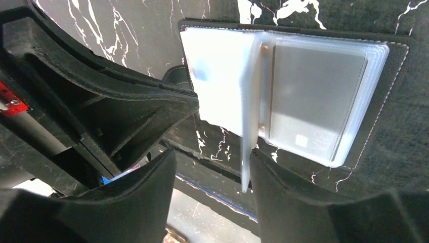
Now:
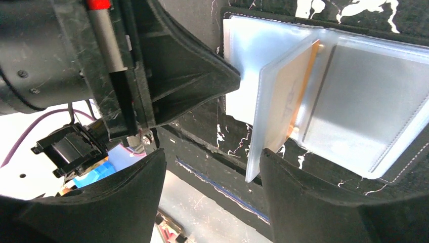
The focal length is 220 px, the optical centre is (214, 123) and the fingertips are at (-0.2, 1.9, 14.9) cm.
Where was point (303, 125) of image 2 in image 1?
[267, 123]
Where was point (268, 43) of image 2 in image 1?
[221, 50]
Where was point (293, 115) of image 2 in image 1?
[258, 114]
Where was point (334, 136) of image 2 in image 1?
[294, 131]
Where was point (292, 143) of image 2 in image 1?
[262, 140]
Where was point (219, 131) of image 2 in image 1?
[199, 137]
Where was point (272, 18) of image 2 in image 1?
[221, 26]
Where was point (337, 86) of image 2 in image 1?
[285, 83]
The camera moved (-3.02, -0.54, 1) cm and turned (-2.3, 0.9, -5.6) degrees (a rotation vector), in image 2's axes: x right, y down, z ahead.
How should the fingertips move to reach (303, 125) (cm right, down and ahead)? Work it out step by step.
In image 1: (267, 123)
Lens distortion: small
Corrected for the turn = (267, 123) rotated by (2.3, -0.9, 5.6) degrees = (264, 119)
Disparity in x = 264 - 303 = -39 px
Pixels from centre = 264 - 214 = 50 px
Depth = (focal length · move right - pixels from centre · move ahead) / disparity = (220 · (-3.02) - 50 · 1) / (-39) = (-664.4 - 50) / (-39) = -714.4 / (-39) = 18.3 cm
Right of the camera = (x - centre x) · depth / focal length = (303 - 214) · 18.3 / 220 = 7.4 cm
Down from the camera = (y - centre y) · depth / focal length = (125 - 123) · 18.3 / 220 = 0.2 cm
From the fingertips = (right, down, depth) - fingertips = (7.4, 0.2, 18.3) - (-0.2, 1.9, 14.9) = (7.6, -1.7, 3.4) cm
If I closed now, would that point be between the fingertips? no
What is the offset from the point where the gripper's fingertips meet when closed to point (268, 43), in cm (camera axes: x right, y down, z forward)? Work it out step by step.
In image 1: (221, 50)
Lens distortion: small
Corrected for the turn = (221, 50) rotated by (2.3, -0.9, 5.6) degrees = (225, 41)
Disparity in x = 225 - 268 = -43 px
Pixels from centre = 225 - 214 = 11 px
Depth = (focal length · move right - pixels from centre · move ahead) / disparity = (220 · (-3.02) - 11 · 1) / (-43) = (-664.4 - 11) / (-43) = -675.4 / (-43) = 15.7 cm
Right of the camera = (x - centre x) · depth / focal length = (268 - 214) · 15.7 / 220 = 3.9 cm
Down from the camera = (y - centre y) · depth / focal length = (43 - 123) · 15.7 / 220 = -5.7 cm
From the fingertips = (right, down, depth) - fingertips = (3.9, -5.7, 15.7) - (-0.2, 1.9, 14.9) = (4.1, -7.6, 0.8) cm
If I closed now, would that point be between the fingertips? no
